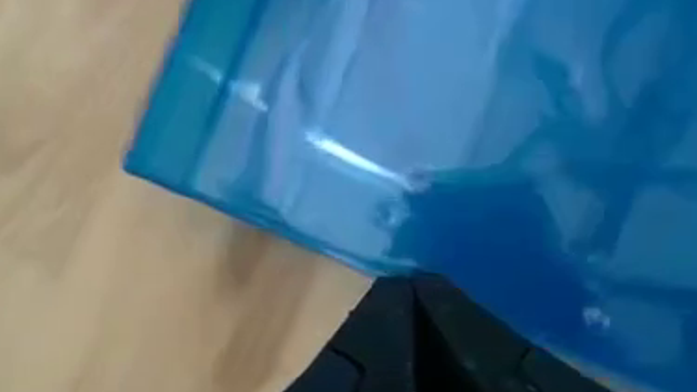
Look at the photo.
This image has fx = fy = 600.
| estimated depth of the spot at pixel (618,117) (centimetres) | 13.1 |
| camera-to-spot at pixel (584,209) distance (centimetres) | 13.1 |
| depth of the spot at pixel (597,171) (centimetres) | 13.1 |
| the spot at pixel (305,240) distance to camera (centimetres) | 13.4 |
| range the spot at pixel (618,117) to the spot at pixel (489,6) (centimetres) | 3.8 |
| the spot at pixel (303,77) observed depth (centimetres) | 13.9 |
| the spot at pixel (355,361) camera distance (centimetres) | 7.2 |
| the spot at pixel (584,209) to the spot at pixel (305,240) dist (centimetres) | 6.1 |
